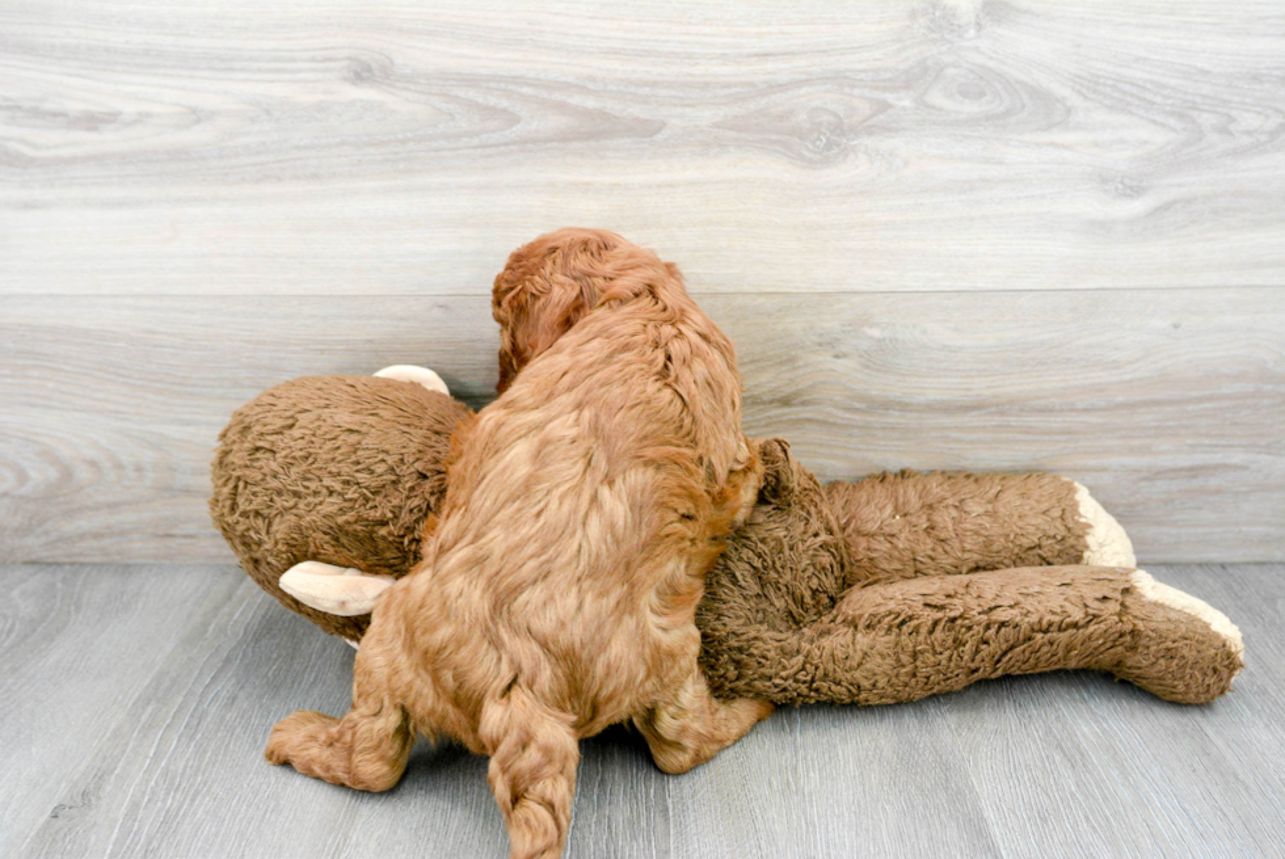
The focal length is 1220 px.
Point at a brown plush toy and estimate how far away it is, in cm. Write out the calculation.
Position in the image: (776, 572)
Endpoints: (218, 478), (1241, 643)
Size in the image = sqrt((1241 - 218)**2 + (643 - 478)**2) = 1036 px
Real size ~ 56.0 cm
Depth = focal length * real size / size in the image = 1220 * 56.0 / 1036 = 65.9 cm
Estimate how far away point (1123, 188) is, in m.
0.718
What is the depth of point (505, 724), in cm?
54.3
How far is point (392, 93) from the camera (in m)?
0.696
